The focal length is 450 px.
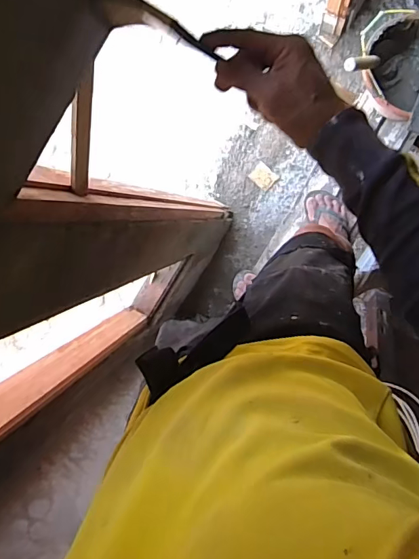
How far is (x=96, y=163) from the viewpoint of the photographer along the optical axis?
2484 millimetres

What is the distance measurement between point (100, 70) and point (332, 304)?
6.922ft

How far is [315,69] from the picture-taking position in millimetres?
366

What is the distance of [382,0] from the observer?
2.199 metres

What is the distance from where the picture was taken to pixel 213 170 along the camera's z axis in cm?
248.8

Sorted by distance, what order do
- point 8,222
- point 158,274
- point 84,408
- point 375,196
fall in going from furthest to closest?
point 158,274 > point 84,408 > point 8,222 > point 375,196

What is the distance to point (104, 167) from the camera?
2508 millimetres

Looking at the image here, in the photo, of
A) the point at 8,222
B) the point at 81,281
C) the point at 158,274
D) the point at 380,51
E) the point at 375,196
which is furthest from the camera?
the point at 158,274

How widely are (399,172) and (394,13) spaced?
3.150ft

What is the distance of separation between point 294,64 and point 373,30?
89.3cm

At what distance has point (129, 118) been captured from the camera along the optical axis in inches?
94.19

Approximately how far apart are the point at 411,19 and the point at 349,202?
37.99 inches

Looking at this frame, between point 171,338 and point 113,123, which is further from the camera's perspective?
point 113,123

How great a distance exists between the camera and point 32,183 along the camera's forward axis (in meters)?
0.592

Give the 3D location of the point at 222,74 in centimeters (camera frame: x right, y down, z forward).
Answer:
(1.2, -19.8, 40.5)

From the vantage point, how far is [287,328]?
572 mm

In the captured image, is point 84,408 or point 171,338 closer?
point 171,338

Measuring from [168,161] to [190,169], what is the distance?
0.131 metres

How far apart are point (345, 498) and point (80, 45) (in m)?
0.415

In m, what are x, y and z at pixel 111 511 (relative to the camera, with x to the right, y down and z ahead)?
(-0.065, 0.152, 0.332)

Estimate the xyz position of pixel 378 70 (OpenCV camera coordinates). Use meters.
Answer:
(0.460, -0.570, 1.122)

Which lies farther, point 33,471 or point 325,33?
point 325,33

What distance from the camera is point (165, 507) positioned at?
0.996 ft
